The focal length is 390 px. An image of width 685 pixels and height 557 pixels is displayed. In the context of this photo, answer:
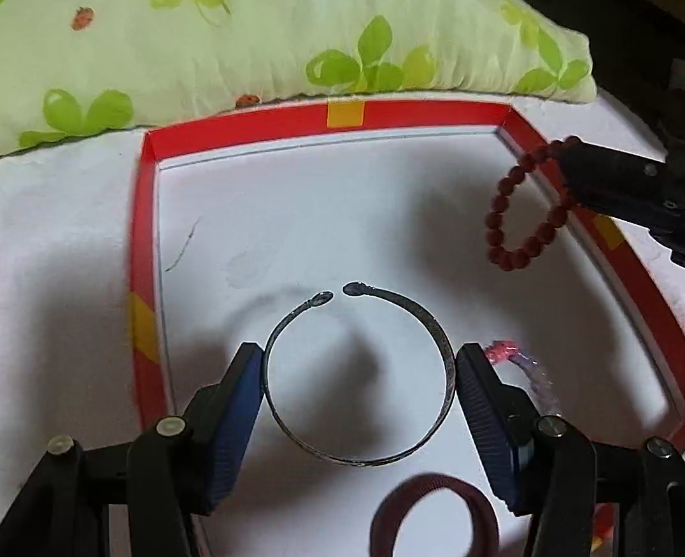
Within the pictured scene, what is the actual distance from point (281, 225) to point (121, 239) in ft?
0.297

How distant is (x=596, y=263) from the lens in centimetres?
21.9

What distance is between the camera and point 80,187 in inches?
8.13

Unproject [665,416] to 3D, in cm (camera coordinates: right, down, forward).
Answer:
(18.9, 8.7, 16.2)

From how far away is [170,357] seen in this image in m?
0.154

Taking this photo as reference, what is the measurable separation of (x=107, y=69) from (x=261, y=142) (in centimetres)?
12.6

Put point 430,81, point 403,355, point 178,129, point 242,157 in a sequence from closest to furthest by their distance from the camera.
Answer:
point 403,355 < point 178,129 < point 242,157 < point 430,81

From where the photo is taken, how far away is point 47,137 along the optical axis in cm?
21.3

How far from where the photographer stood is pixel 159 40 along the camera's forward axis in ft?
0.683

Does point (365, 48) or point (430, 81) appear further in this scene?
point (430, 81)

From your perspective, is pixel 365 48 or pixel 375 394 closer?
pixel 375 394

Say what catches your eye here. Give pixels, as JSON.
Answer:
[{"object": "maroon band", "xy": [433, 534]}]

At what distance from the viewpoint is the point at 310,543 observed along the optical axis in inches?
4.74

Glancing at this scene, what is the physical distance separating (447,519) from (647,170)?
15.2 centimetres

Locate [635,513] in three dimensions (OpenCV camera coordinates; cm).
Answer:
(5.7, 4.8, 5.0)

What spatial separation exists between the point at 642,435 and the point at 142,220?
11.20 inches

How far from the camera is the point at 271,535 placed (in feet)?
0.395

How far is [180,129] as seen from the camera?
0.663 feet
